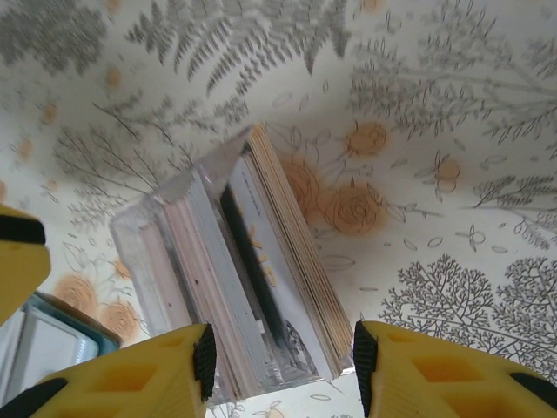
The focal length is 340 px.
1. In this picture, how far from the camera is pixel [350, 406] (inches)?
7.2 inches
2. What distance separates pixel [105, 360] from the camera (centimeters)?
6.9 centimeters
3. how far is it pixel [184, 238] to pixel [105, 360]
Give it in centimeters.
7.5 centimeters
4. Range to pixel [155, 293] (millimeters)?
164 millimeters
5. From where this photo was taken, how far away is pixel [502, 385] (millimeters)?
59 millimeters
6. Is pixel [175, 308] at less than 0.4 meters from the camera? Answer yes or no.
Yes
